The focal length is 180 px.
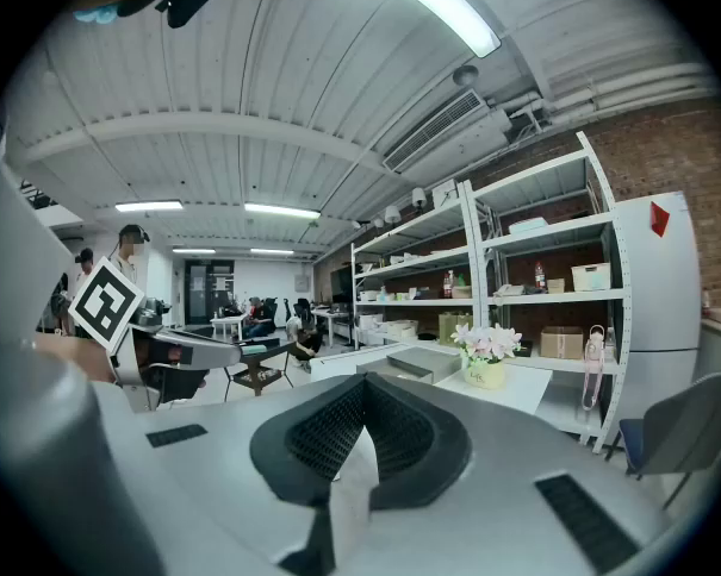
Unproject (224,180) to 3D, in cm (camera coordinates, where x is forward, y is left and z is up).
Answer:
(215.3, 210.1, 165.5)

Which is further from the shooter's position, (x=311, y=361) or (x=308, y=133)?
(x=308, y=133)

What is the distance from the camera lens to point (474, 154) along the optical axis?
149.6cm

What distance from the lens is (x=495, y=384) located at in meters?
0.413

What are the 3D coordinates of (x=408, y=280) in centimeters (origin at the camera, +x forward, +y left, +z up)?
(273.4, -73.9, 12.0)

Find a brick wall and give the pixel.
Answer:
(697, 150)

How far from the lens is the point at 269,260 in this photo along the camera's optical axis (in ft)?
19.501

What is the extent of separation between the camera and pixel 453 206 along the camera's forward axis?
138.8 centimetres

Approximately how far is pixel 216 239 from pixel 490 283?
6.171m

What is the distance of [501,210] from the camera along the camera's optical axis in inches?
55.93

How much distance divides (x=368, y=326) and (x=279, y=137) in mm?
2535

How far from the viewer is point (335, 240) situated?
206.45 inches

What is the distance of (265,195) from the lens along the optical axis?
274.7 cm

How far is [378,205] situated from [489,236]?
2.277 meters

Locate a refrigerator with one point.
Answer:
[656, 279]

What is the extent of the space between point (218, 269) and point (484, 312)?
283.65 inches

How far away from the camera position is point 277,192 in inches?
105.98

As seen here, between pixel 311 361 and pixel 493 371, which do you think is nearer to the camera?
pixel 493 371

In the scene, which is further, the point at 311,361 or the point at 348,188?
the point at 348,188
